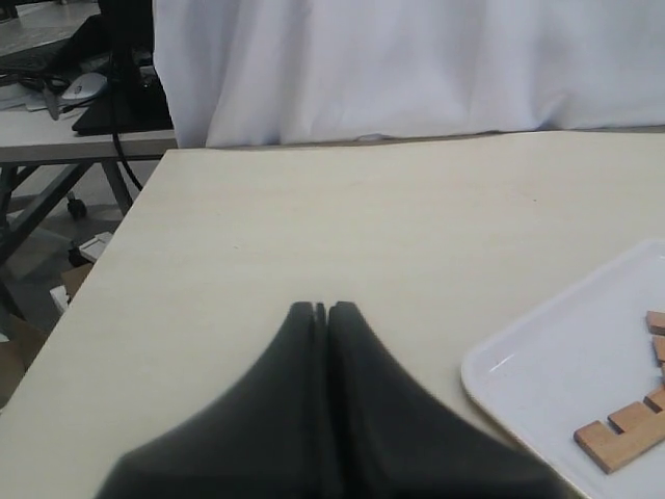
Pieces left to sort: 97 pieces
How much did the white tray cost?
Can't tell from the photo.
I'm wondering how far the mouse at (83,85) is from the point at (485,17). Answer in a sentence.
The distance from the point at (485,17) to the mouse at (83,85) is 56.0 cm.
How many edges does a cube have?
A cube has 12 edges.
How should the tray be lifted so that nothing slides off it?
Grip it firmly by opposite sides and keep it level as you lift.
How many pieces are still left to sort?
There are 97 pieces left to sort.
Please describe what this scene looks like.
A pale, mostly bare tabletop fills the view, with a white tray holding some flat brown pieces at the right and dark gripper fingers reaching in from the bottom. A white curtain hangs behind the table. At the left, another desk holds a computer mouse and some dark equipment, with boxes on the floor nearby.
